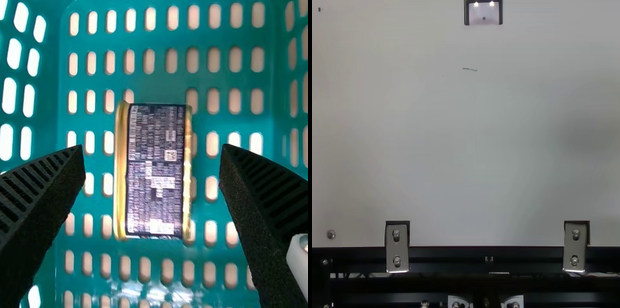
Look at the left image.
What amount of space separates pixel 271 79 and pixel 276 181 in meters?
0.14

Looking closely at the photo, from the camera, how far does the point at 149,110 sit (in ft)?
0.55

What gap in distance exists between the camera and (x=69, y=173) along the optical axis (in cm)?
11.9

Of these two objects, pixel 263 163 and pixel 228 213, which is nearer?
pixel 263 163

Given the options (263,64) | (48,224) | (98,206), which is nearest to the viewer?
(48,224)

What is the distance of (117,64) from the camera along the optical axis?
22.3 centimetres

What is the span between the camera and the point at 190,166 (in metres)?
0.17

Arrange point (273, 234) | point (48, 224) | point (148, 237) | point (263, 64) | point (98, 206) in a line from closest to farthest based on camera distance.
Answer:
point (273, 234)
point (48, 224)
point (148, 237)
point (263, 64)
point (98, 206)

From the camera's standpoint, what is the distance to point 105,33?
0.736 ft

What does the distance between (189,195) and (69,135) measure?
0.13 m

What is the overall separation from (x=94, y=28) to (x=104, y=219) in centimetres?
17.2

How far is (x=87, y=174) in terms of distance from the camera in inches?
9.09

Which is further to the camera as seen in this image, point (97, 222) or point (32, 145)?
point (97, 222)

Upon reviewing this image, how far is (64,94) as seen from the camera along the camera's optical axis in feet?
0.76

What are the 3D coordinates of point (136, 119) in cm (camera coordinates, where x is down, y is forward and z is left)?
(-2.3, 16.7, 1.2)

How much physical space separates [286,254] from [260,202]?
0.02 meters

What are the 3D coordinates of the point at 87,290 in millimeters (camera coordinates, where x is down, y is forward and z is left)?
(125, 234, 61)

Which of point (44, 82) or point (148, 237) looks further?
point (44, 82)

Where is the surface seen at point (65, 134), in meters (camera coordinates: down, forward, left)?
(-0.018, 0.233, 0.081)

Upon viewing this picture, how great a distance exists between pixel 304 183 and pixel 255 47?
0.15 m

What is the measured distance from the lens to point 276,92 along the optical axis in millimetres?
198

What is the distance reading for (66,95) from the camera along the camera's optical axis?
9.13 inches

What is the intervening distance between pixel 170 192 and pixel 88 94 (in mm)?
124
